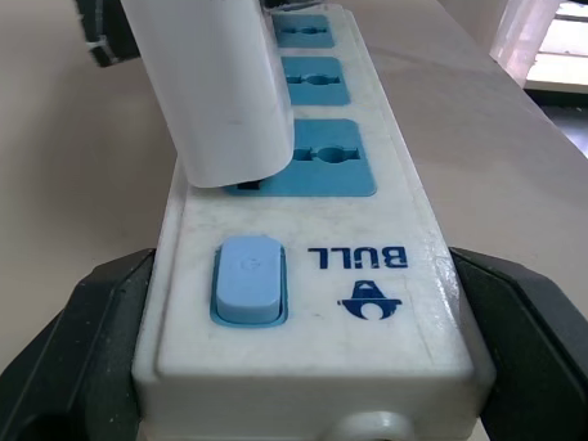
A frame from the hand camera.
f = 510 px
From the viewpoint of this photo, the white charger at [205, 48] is 78 millimeters away.
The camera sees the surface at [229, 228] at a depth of 98 millimeters.
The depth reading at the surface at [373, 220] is 103 millimeters.
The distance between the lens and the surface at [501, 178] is 185 millimeters.
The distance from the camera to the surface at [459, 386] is 78 millimeters.
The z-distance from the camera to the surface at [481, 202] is 172 millimeters.
